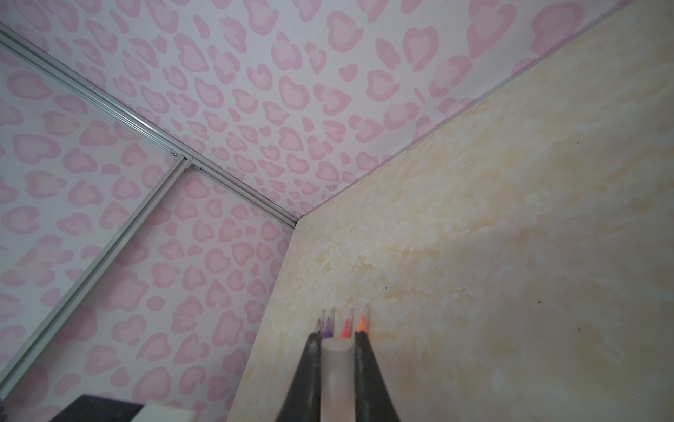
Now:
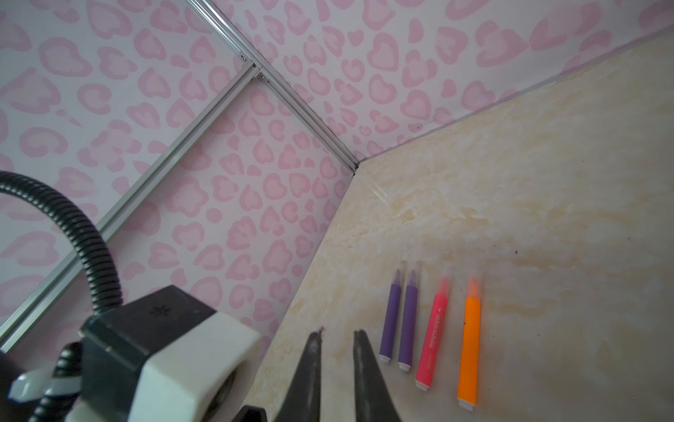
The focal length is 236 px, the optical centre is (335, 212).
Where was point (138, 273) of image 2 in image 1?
[73, 384]
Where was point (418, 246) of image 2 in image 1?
[333, 294]
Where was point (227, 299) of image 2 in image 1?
[176, 387]
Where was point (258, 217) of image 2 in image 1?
[203, 294]
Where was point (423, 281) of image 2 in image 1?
[335, 325]
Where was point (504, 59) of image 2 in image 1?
[373, 136]
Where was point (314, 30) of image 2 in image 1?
[231, 128]
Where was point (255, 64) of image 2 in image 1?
[186, 157]
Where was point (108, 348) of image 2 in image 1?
moved
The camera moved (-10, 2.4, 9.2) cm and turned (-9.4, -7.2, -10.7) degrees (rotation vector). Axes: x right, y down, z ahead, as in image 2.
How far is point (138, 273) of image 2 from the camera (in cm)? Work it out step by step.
In image 1: (73, 384)
Lens distortion: small, but non-square pixels can throw off triangulation
Depth by eye ~ 49.5 cm
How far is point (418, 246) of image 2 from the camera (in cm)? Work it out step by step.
In image 1: (333, 294)
Lens distortion: small
Corrected for the turn = (333, 294) rotated by (9.4, 7.2, 10.7) degrees = (351, 254)
Shift in x = 351 - 418 = -67 px
Pixels from centre = 351 - 335 = 16 px
Depth = (focal length * move right - pixels from centre * move ahead) / shift = (236 * (-10) - 16 * 9.2) / (-67) = (-2360 - 147.2) / (-67) = -2507.2 / (-67) = 37.4 cm
